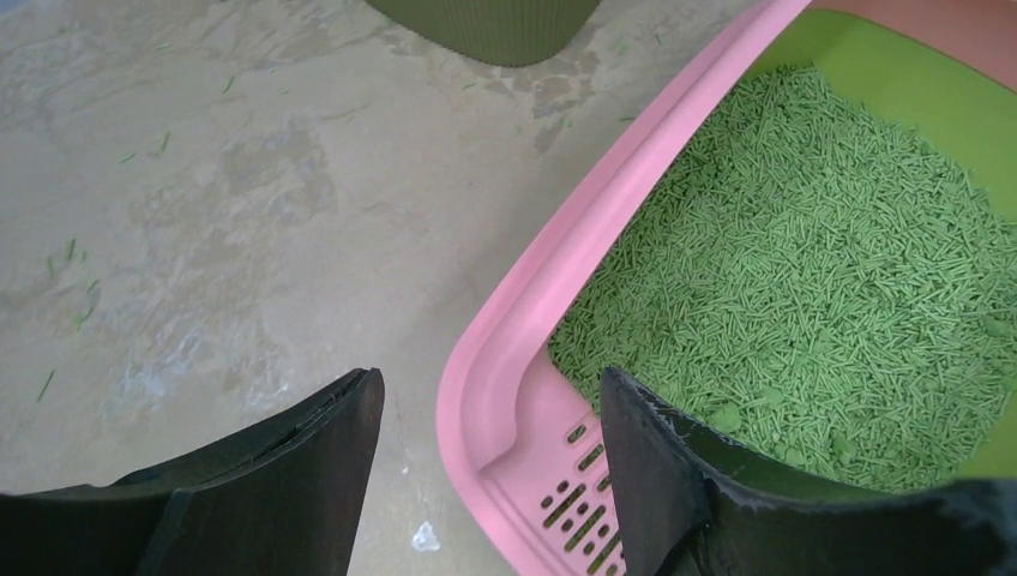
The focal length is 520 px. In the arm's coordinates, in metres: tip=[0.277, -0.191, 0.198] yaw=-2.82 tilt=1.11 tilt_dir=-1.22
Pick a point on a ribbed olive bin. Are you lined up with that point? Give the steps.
Ribbed olive bin: at (510, 33)
Spot straight below the gripper: (506, 401)
Error right in the picture ≈ -0.003 m
Error up in the picture ≈ 0.249 m
Picture right, in the arm's axes = (cos(yaw), sin(yaw)) = (cos(-2.82), sin(-2.82)) = (-0.949, -0.316)
Picture up, in the arm's axes = (-sin(yaw), cos(yaw)) = (0.316, -0.949)
Move = error right × picture right + error up × picture up = -0.003 × (-0.949, -0.316) + 0.249 × (0.316, -0.949) = (0.082, -0.235) m
Goal = tip + move = (0.277, -0.191) + (0.082, -0.235) = (0.359, -0.426) m
Distance to move = √(0.082² + (-0.235)²) = 0.249 m
Lined up (within 0.02 m)? 0.249 ≥ 0.02, so no
